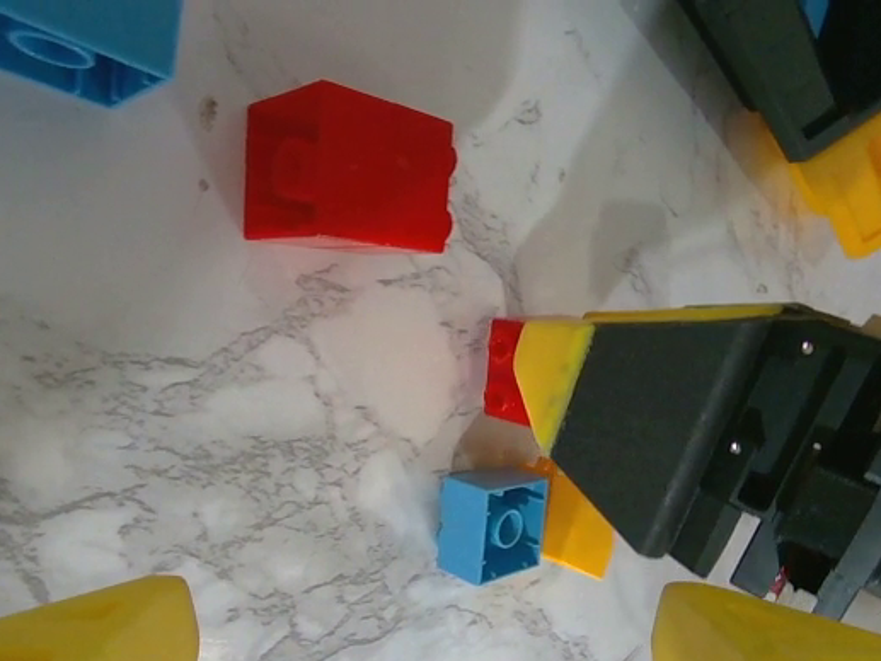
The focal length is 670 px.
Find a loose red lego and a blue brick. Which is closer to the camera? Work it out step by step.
Loose red lego: pixel (348, 166), depth ≈ 14.2 cm
Blue brick: pixel (38, 38), depth ≈ 11.2 cm
Depths: 11.2 < 14.2
Closer to the camera: blue brick
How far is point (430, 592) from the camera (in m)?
0.228
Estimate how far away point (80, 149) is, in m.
0.135
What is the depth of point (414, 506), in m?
0.217
